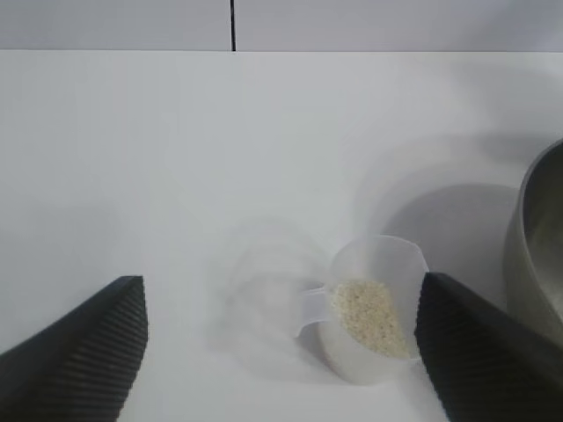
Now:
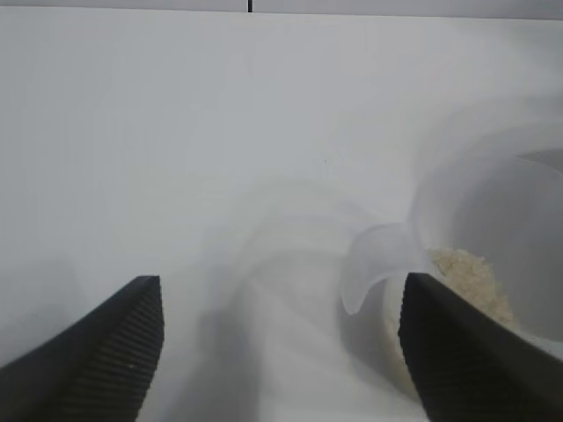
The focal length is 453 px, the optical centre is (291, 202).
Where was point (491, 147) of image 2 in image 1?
[410, 181]
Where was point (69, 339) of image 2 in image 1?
on the gripper
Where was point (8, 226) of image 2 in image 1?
[58, 259]
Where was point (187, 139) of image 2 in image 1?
[181, 181]
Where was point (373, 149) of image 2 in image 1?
[322, 186]
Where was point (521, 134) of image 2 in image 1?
[434, 169]
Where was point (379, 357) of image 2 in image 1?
[315, 348]
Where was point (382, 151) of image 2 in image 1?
[328, 188]
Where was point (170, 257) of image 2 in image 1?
[175, 281]
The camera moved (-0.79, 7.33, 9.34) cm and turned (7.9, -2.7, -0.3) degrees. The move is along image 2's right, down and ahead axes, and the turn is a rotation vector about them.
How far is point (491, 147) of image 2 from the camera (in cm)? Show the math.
Match in image 1: (410, 181)
Lens distortion: small
With the camera's turn undone = (410, 181) rotated by (-7.9, 2.7, 0.3) degrees = (434, 244)
Parallax in y = 244 - 147 = 97 px
Pixels from centre = 244 - 202 = 42 px
Depth = (focal length · move down - pixels from centre · move ahead) / parallax = (453 · 7.33 - 42 · 9.34) / 97 = (3320.49 - 392.28) / 97 = 2928.21 / 97 = 30.2 cm
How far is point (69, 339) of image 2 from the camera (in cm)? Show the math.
Match in image 1: it moves with the camera, so can't triangulate
Depth ≈ 8.6 cm
